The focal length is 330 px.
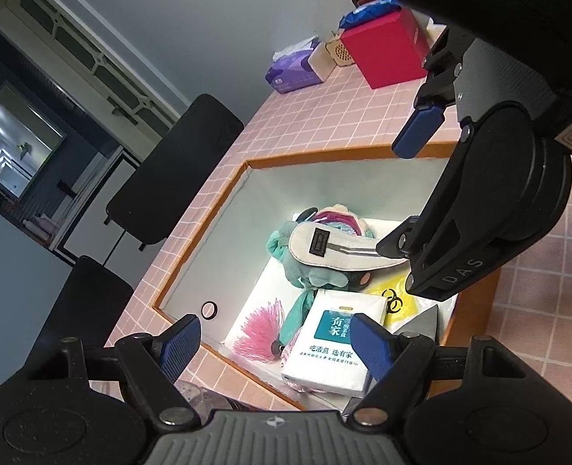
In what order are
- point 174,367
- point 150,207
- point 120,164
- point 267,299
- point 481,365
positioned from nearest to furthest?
point 481,365 < point 174,367 < point 267,299 < point 150,207 < point 120,164

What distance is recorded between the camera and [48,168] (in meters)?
1.94

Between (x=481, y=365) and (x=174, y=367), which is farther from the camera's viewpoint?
(x=174, y=367)

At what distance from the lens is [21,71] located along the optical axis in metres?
1.53

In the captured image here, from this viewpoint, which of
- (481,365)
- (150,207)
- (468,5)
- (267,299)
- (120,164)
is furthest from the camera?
(120,164)

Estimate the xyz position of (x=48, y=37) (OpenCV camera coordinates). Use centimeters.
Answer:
(-134.3, -113.4, 128.3)

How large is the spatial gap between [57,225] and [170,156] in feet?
5.60

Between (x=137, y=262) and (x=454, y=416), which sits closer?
(x=454, y=416)

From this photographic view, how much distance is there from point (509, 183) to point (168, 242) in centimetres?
68.7

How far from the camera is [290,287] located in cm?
40.3

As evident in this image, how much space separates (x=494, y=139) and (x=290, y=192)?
0.34 meters

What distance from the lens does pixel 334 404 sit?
273 millimetres

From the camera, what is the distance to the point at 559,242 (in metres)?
0.23

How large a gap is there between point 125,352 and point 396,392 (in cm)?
7.3

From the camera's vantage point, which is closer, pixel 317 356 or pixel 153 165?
pixel 317 356

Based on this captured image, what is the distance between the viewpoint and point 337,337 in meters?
0.27

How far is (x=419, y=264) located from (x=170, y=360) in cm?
10.6

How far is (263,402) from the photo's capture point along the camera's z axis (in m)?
0.32

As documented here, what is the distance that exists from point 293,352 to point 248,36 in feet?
2.75

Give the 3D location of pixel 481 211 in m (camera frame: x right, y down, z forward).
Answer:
(0.061, -0.007, 0.090)

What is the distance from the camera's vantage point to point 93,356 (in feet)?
0.26

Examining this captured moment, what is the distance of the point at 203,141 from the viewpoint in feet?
2.74

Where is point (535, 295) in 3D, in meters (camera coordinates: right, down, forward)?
(0.212, 0.051, 0.219)
